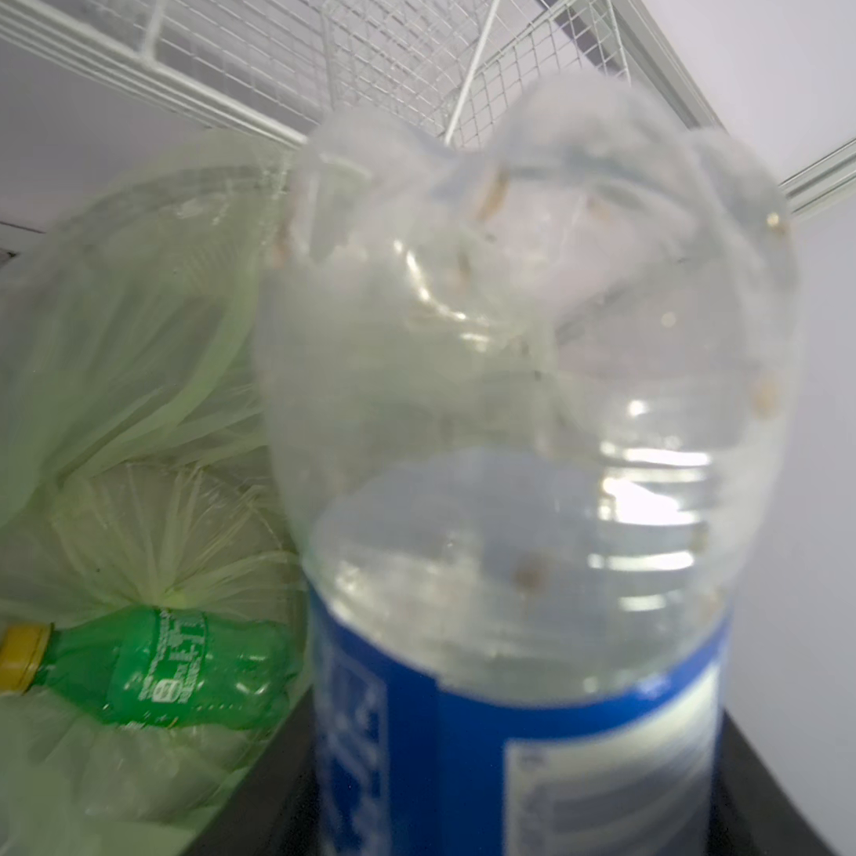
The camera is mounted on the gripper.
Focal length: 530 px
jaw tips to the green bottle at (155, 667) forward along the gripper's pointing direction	135 mm
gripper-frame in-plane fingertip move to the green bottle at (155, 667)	left 189 mm; down 180 mm
